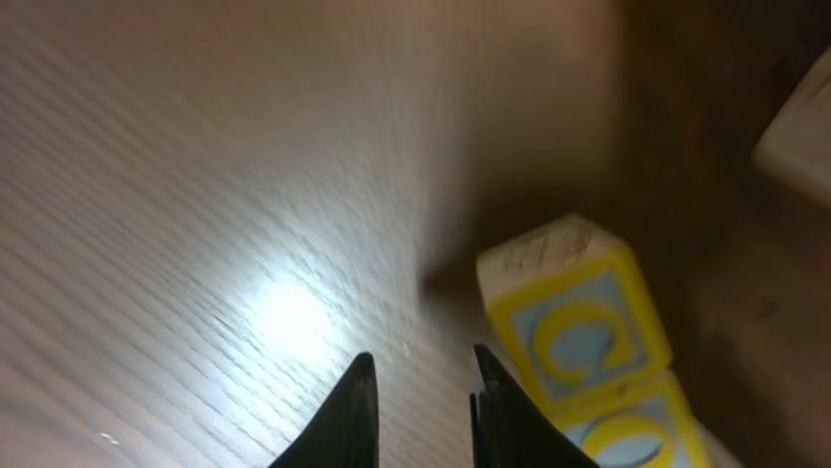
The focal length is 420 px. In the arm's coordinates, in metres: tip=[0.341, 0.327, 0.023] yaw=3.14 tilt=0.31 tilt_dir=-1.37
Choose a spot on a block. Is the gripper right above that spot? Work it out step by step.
Block: at (569, 307)
Where the gripper would land: (417, 340)
Offset right in the image ≈ 0.032 m
Offset up in the image ≈ 0.021 m
Image right, in the arm's axes = (cos(yaw), sin(yaw)) = (cos(3.14), sin(3.14)) = (-1.000, 0.002)
Image up, in the arm's axes = (-sin(yaw), cos(yaw)) = (-0.002, -1.000)
Move = offset right * image right + offset up * image up = 0.032 * (-1.000, 0.002) + 0.021 * (-0.002, -1.000) = (-0.032, -0.021) m
New position = tip + move = (0.341, 0.327) + (-0.032, -0.021) = (0.309, 0.306) m
Length of the move = sqrt((-0.032)^2 + (-0.021)^2) = 0.038 m
Lined up (within 0.02 m)? 0.038 >= 0.02, so no
